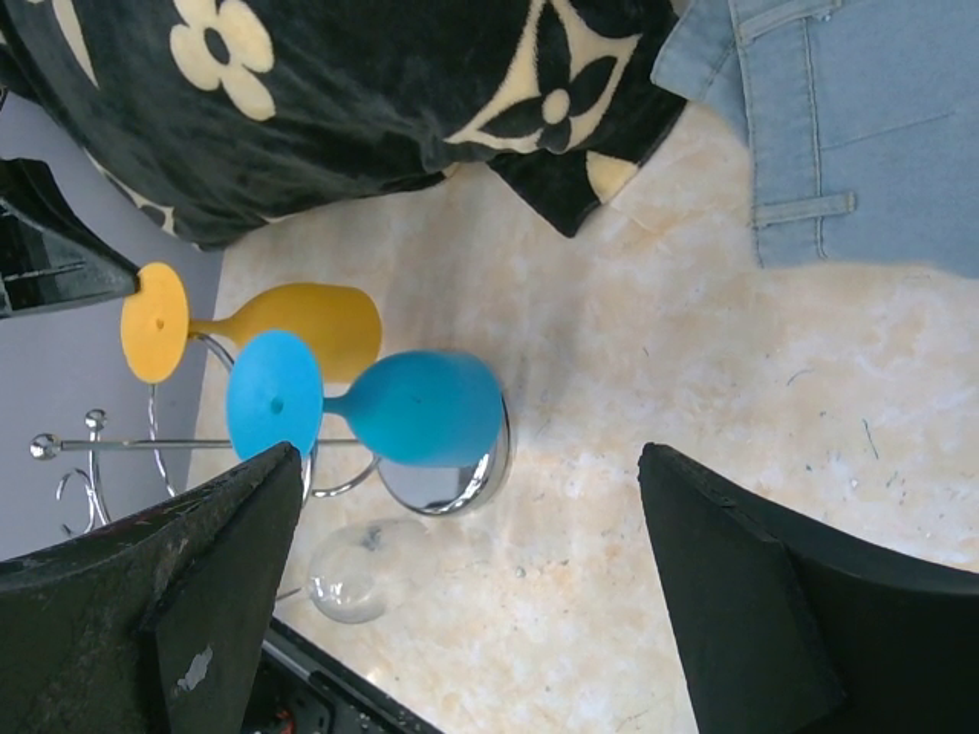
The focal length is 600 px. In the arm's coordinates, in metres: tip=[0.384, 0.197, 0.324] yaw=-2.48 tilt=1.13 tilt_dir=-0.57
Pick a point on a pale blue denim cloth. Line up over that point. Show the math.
Pale blue denim cloth: pixel (851, 95)
Going straight down, the gripper lands at: (737, 459)
Error right in the picture: about 0.084 m
Error up in the picture: about 0.214 m
Picture right, in the arm's axes = (cos(yaw), sin(yaw)) = (cos(-2.48), sin(-2.48)) = (-0.789, -0.614)
Picture up, in the arm's axes = (-sin(yaw), cos(yaw)) = (0.614, -0.789)
Move = error right * picture right + error up * picture up = 0.084 * (-0.789, -0.614) + 0.214 * (0.614, -0.789) = (0.065, -0.220) m
Goal = tip + move = (0.384, 0.197) + (0.065, -0.220) = (0.449, -0.023) m
Length of the move = sqrt(0.065^2 + (-0.220)^2) = 0.229 m
Lined up before the move (within 0.02 m)? 0.229 >= 0.02, so no
